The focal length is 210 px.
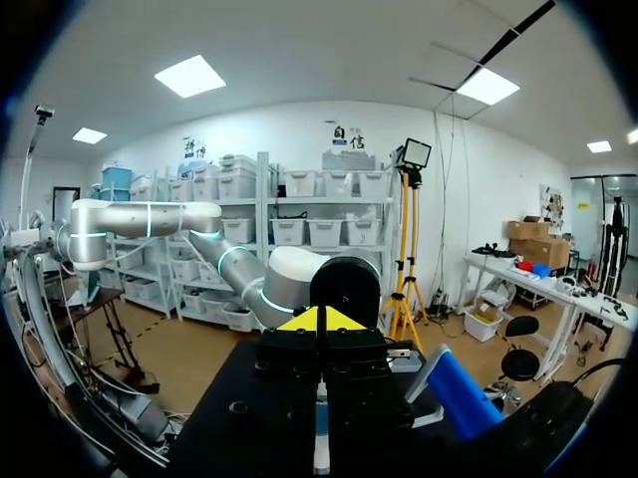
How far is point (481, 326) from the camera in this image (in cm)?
149.7

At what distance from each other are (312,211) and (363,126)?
1177mm

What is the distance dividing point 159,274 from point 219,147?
1.72 m

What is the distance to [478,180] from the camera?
2260 millimetres

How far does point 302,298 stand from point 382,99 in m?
2.57

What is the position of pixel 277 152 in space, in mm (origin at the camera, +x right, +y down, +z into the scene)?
(-527, -924, 2269)

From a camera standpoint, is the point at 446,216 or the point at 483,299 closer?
the point at 483,299

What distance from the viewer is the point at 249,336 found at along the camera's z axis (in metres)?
1.88

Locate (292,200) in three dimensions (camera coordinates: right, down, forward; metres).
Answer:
(-0.262, -0.274, 1.765)

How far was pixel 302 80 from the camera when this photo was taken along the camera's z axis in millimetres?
1765

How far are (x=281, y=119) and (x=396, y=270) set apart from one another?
82.78 inches

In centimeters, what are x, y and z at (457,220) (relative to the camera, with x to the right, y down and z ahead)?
(172.3, -15.8, 231.8)

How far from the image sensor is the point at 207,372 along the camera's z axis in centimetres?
123.3

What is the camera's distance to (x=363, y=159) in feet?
7.34

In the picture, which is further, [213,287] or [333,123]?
[333,123]

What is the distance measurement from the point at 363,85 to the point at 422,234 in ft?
6.04

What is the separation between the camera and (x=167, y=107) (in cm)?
175.0

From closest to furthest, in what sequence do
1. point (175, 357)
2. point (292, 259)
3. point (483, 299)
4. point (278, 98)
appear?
point (292, 259), point (175, 357), point (483, 299), point (278, 98)

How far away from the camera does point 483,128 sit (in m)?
2.17

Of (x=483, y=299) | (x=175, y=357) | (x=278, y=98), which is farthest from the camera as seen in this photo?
(x=278, y=98)

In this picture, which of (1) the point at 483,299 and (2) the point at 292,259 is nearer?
(2) the point at 292,259

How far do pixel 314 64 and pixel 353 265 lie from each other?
2065 millimetres

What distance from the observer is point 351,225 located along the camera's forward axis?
1.73 metres
